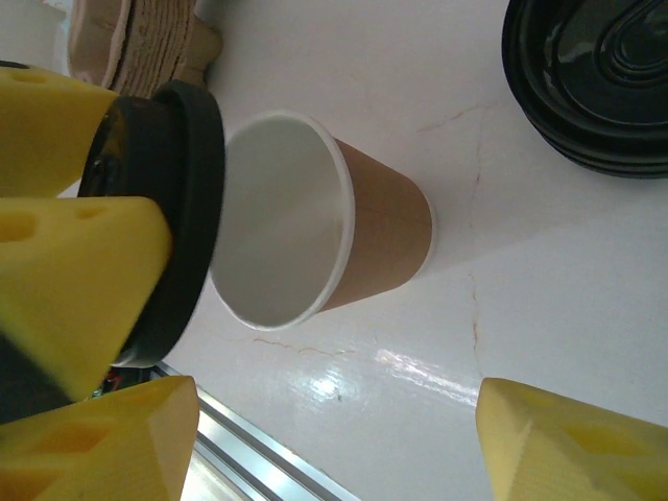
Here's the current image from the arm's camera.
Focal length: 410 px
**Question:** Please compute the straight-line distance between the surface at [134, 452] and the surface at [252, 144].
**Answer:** Approximately 133 millimetres

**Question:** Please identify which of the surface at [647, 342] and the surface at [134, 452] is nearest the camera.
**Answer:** The surface at [134, 452]

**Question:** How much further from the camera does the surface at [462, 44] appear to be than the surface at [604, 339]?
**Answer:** Approximately 40 millimetres

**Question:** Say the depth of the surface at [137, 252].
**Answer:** Approximately 84 millimetres

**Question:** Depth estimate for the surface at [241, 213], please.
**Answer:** Approximately 193 millimetres

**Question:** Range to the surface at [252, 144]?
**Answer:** Approximately 174 millimetres

